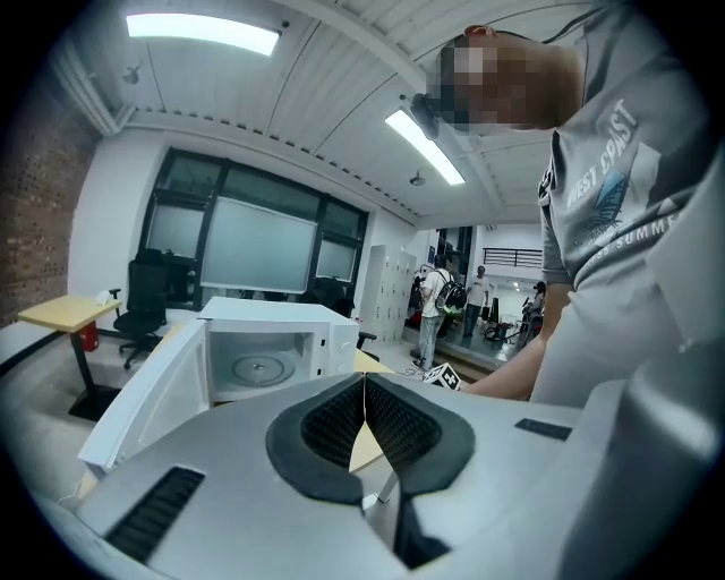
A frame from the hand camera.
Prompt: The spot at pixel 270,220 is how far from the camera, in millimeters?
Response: ~2404 millimeters

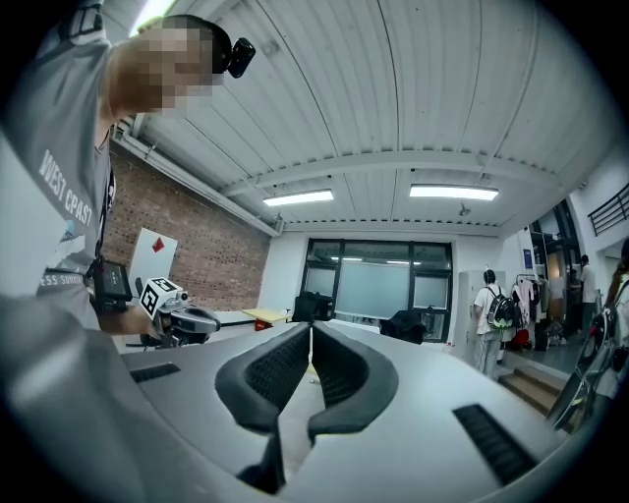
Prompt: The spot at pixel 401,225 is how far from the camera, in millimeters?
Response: ~3048 millimeters

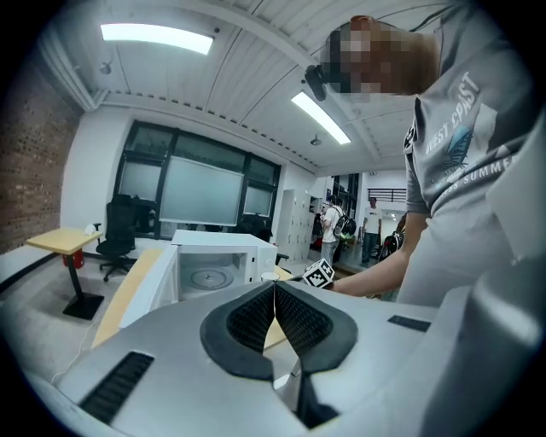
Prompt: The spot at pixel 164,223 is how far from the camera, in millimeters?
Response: ~2136 millimeters

